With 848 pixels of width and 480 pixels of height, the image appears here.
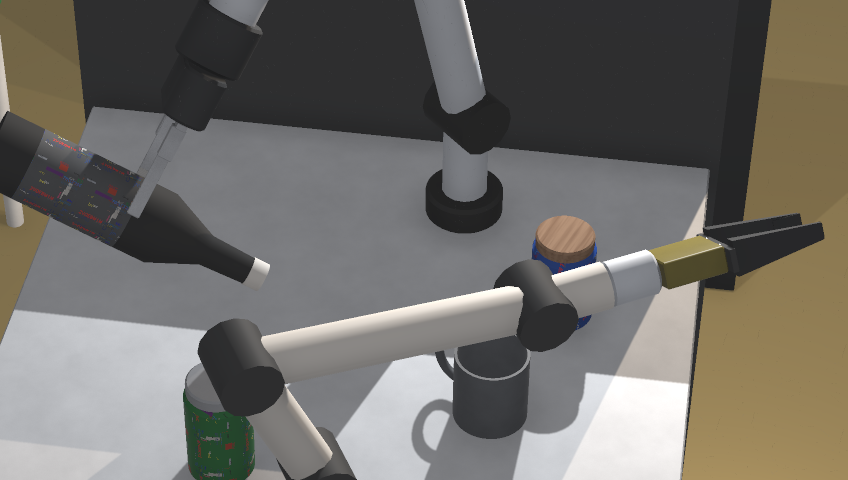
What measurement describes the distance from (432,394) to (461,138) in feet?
0.935

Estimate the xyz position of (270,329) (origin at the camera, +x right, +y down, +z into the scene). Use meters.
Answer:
(-0.164, 0.096, 2.642)

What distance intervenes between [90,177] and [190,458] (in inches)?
11.70

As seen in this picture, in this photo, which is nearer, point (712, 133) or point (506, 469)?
point (506, 469)

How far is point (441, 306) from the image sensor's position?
2.234 meters

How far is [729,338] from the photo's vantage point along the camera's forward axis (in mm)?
3851

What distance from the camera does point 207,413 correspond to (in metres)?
2.400

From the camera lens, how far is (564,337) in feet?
7.492

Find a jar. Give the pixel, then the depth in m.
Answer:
(215, 433), 2.412 m

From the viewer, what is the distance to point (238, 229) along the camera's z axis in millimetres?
2761

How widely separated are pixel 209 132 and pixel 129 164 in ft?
0.348

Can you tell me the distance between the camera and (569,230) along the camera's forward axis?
8.502 ft

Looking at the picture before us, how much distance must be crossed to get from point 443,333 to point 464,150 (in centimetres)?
50.8

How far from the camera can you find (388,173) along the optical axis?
111.67 inches

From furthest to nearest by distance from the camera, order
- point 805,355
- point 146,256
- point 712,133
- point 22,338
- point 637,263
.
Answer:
point 805,355 > point 712,133 > point 22,338 > point 146,256 > point 637,263

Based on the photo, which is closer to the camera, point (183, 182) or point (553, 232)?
point (553, 232)

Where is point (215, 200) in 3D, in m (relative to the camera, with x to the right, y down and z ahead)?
(-0.236, -0.045, 2.798)

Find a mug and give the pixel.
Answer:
[489,386]

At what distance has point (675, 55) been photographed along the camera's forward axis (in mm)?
2749
